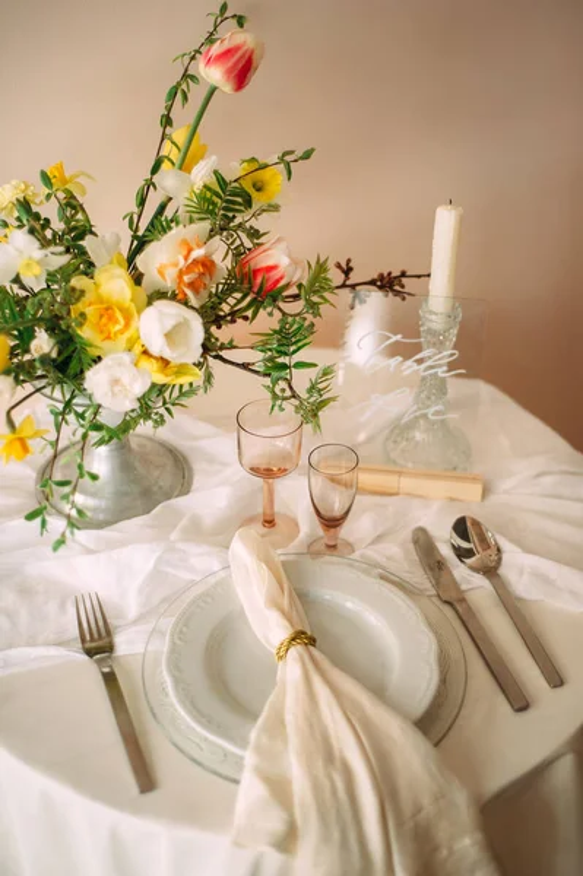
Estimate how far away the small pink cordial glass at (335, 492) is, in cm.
102.9
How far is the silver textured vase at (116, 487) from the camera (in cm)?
113.0
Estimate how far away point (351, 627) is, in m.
0.842
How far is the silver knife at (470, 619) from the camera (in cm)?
94.0
